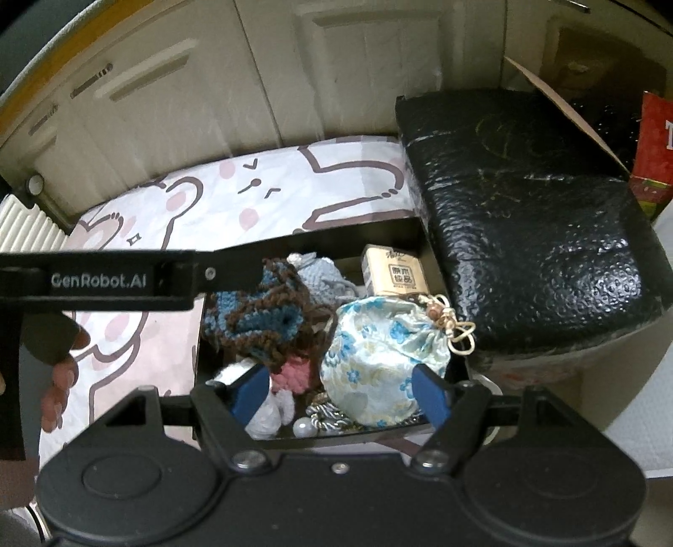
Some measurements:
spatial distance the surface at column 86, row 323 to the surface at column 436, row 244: 0.470 m
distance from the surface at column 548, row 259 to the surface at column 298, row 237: 0.217 m
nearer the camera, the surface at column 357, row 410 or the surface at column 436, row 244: the surface at column 357, row 410
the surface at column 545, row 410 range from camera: 0.074 m
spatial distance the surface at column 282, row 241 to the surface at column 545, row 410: 0.254 m
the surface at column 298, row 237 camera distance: 0.281 m
